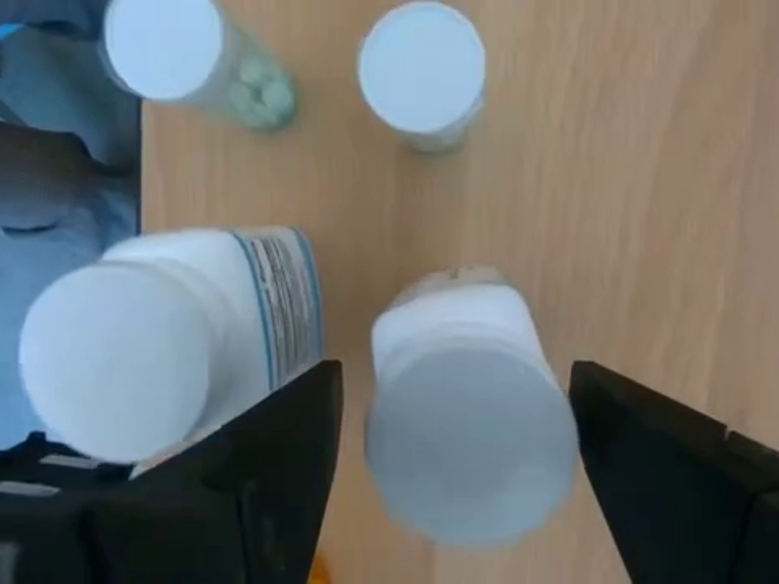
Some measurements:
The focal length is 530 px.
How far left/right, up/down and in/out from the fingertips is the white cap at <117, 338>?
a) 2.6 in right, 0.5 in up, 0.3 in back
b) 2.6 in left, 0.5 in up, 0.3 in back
b) 2.6 in left, 0.5 in up, 0.3 in back
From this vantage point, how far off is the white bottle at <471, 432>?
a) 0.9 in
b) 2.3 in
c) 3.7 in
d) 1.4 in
c) 3.7 in
